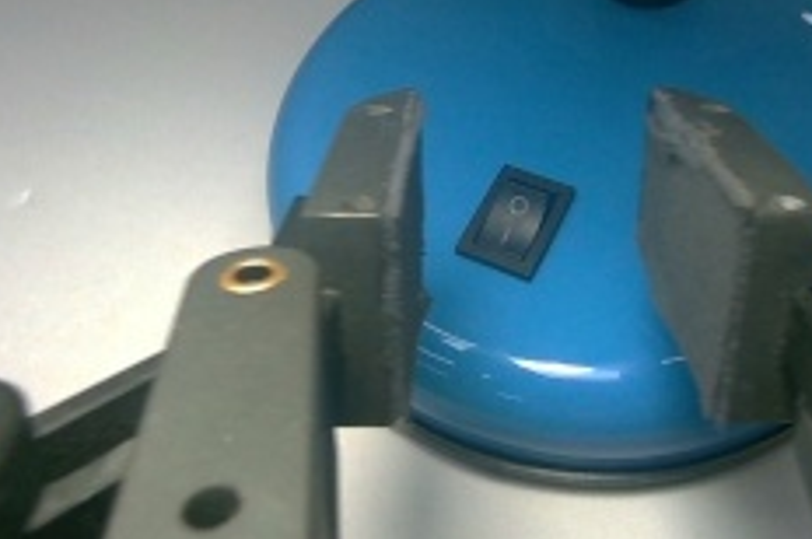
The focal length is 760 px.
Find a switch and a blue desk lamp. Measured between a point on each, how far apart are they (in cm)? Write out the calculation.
Switch: pixel (509, 239), depth ≈ 13.8 cm
Blue desk lamp: pixel (565, 12), depth ≈ 17.3 cm
Difference across the image ≈ 5.0 cm
Depth difference = 17.3 − 13.8 = 3.5 cm
Straight-line distance = √(difference across the image² + depth difference²) = √(5.0² + 3.5²) = 6.1 cm
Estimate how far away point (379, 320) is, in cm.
8.1
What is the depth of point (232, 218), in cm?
17.8
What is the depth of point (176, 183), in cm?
18.6
